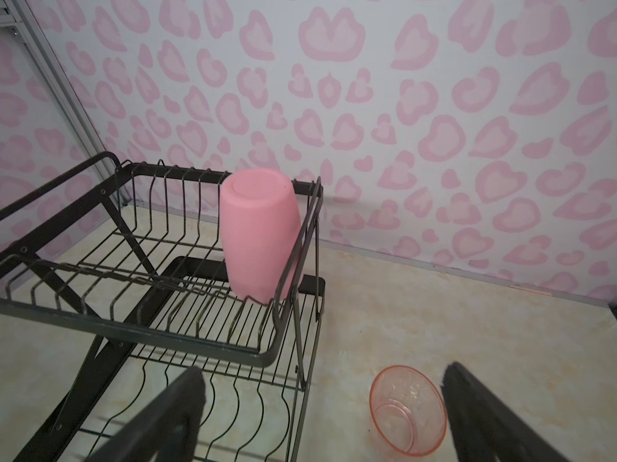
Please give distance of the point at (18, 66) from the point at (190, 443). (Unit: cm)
The direct distance between the point at (18, 66) and the point at (190, 443) works out to 79.6 cm.

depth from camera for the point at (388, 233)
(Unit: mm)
Relative to the camera, the point at (388, 233) sits at a depth of 558 mm.

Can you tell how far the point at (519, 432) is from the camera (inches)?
The distance from the camera to the point at (519, 432) is 2.3 in.

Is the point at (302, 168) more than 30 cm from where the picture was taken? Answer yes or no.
yes

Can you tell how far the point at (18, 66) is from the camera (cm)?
Looking through the camera, the point at (18, 66) is about 54.5 cm away.

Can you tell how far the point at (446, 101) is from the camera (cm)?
The camera sees the point at (446, 101) at a depth of 38.6 cm.

